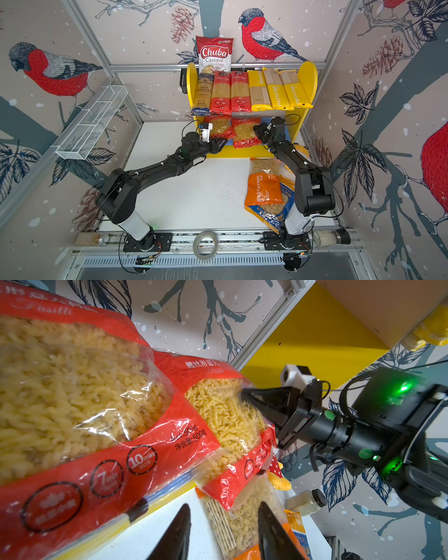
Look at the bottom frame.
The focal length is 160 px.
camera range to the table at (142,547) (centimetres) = 24
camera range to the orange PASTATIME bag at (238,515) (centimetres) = 31
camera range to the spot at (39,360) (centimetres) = 10
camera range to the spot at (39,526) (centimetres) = 8
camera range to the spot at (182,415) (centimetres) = 15
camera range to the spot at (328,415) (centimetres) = 22
